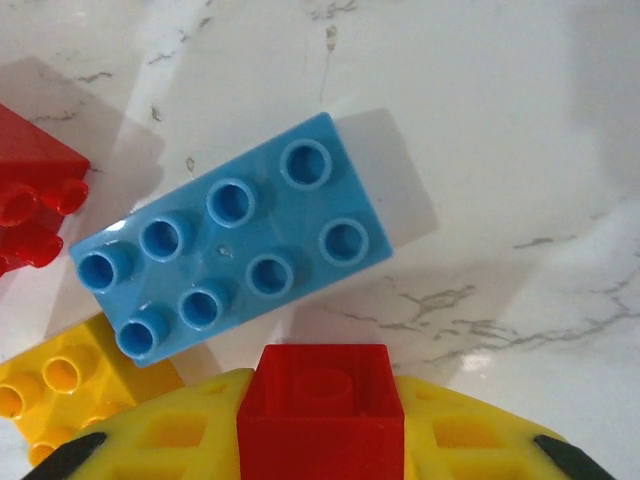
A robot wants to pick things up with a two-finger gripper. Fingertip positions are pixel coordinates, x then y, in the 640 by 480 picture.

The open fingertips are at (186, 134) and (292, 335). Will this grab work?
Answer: Yes

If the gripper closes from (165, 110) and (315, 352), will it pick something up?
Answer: Yes

